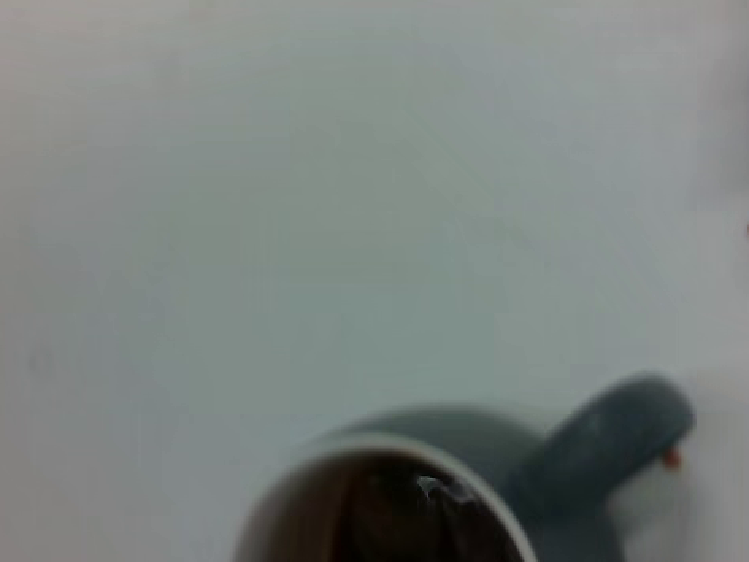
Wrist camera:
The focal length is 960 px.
Estimate the distance from the camera to the grey cup near <426, 556>. Give it in mm. Return JSON.
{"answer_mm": 286}
What's the range from the camera to the pale table near <178, 175> (mm)? Return JSON.
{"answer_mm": 349}
